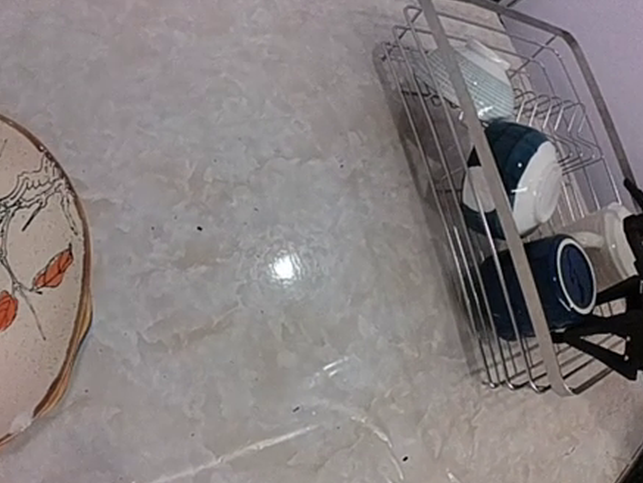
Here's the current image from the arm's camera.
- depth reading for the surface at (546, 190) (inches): 17.3
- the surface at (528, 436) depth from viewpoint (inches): 19.3
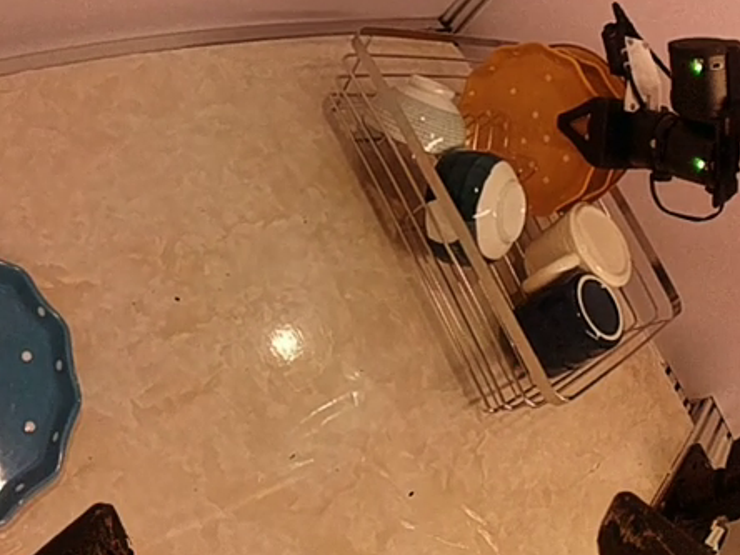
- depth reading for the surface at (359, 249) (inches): 22.2
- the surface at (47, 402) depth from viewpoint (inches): 13.6
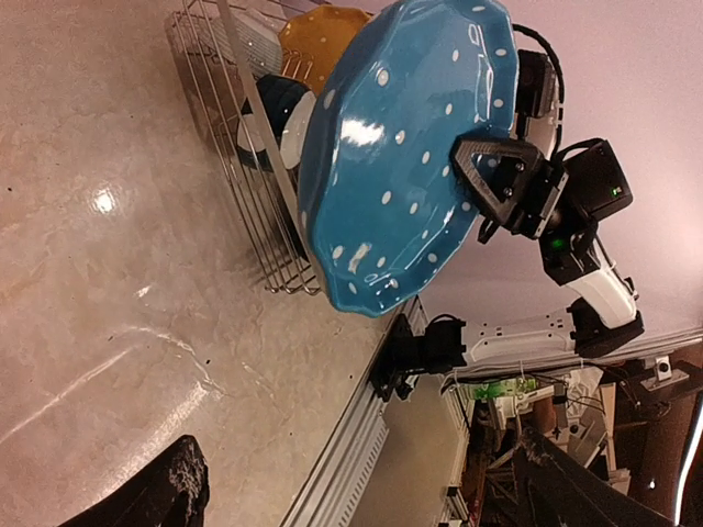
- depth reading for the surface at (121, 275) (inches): 11.8
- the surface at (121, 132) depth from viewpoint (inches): 12.5
